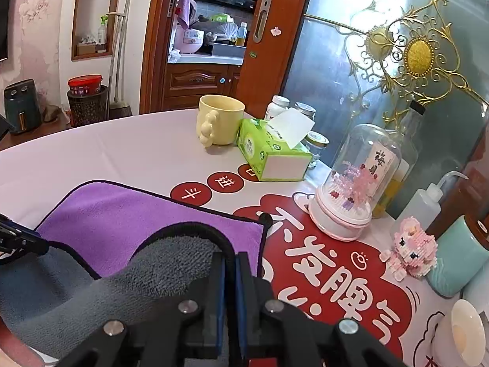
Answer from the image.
**Give the depth of the cream mug near (220, 116) relative to the camera.**
~435 mm.

**Width across the cream mug near (220, 116), please.**
~84 mm.

**how wide the green tissue box is?**
~82 mm.

**How far away from the viewer does the green tissue box sit?**
~395 mm.

**How long is the green tissue box from one end to the other?**
~150 mm.

